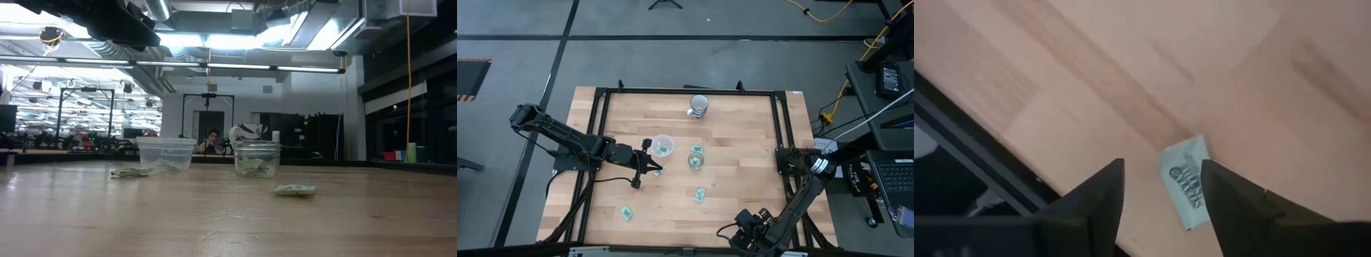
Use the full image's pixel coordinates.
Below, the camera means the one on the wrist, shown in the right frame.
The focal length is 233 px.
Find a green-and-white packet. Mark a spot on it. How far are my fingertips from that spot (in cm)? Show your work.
Where the fingertips would meet: pixel (1164, 166), depth ≈ 10.9 cm
Green-and-white packet: pixel (1188, 181), depth ≈ 16.4 cm
Ahead = object depth - fingertip depth = 16.4 - 10.9 = 5.5 cm
Right of the fingertips ≈ 2.2 cm
Down from the fingertips ≈ 1.9 cm
Distance = √(ahead² + right² + down²) = √(5.5² + 2.2² + 1.9²) = 6.2 cm
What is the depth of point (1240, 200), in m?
0.07
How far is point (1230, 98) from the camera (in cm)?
15.7
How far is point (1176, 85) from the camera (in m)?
0.16
